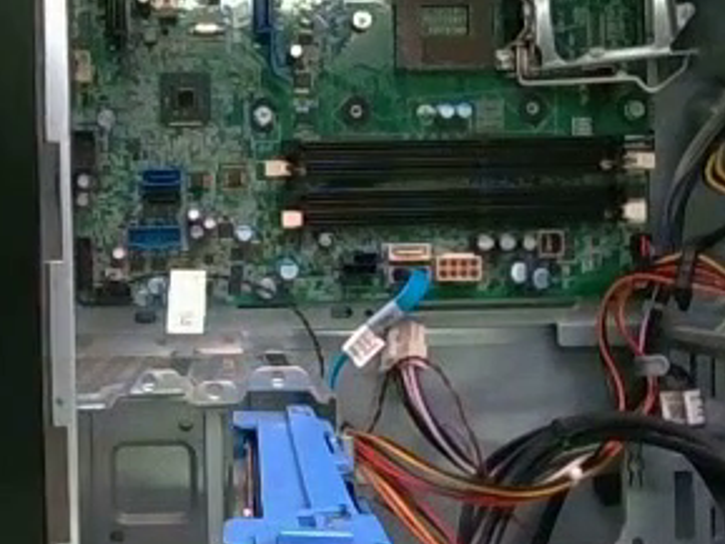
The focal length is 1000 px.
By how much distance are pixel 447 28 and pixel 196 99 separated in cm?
11.0

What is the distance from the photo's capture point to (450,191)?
0.419 meters

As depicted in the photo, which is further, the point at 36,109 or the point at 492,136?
the point at 492,136

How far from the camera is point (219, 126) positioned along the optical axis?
1.348 feet

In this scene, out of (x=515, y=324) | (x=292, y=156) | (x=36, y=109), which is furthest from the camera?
(x=515, y=324)

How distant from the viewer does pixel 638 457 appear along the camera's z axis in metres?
0.394

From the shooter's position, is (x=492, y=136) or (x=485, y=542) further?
(x=492, y=136)

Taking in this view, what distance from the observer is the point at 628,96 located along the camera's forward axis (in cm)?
43.5

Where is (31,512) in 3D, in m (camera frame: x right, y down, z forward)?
(-0.087, 0.063, 0.253)

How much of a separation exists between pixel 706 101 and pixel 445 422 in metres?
0.180

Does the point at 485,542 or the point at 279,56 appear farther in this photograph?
the point at 279,56

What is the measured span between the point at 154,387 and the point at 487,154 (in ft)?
0.666

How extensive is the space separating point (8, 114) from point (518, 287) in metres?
0.244

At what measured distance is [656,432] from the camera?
370mm

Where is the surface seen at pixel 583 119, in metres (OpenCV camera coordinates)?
(0.092, -0.065, 0.433)

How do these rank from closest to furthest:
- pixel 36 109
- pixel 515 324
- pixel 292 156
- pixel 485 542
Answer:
pixel 36 109 → pixel 485 542 → pixel 292 156 → pixel 515 324

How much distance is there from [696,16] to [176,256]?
0.754ft

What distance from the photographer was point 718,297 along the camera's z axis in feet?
1.324

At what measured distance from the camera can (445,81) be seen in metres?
0.424

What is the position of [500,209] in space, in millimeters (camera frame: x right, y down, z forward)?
(56, -26, 424)

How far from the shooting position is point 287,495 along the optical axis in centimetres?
18.0

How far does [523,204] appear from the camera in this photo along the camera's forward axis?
425mm

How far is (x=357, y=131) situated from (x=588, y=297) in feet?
0.397
